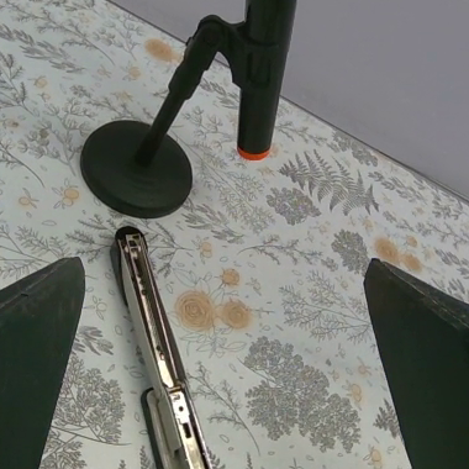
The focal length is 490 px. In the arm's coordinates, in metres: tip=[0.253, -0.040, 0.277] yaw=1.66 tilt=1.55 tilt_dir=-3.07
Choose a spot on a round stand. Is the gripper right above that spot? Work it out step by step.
Round stand: pixel (142, 191)
Where the gripper would land: (49, 448)
Offset right in the picture: about 0.032 m
Offset up in the picture: about 0.229 m
Picture right, in the arm's axes = (cos(yaw), sin(yaw)) = (cos(1.66), sin(1.66)) = (-0.089, 0.996)
Picture up, in the arm's axes = (-sin(yaw), cos(yaw)) = (-0.996, -0.089)
Move = offset right * picture right + offset up * picture up = 0.032 * (-0.089, 0.996) + 0.229 * (-0.996, -0.089) = (-0.231, 0.011) m
New position = tip + move = (0.253, -0.040) + (-0.231, 0.011) = (0.022, -0.029) m
Length of the move = sqrt((-0.231)^2 + 0.011^2) = 0.231 m
Lined up (within 0.02 m)? 0.231 >= 0.02, so no
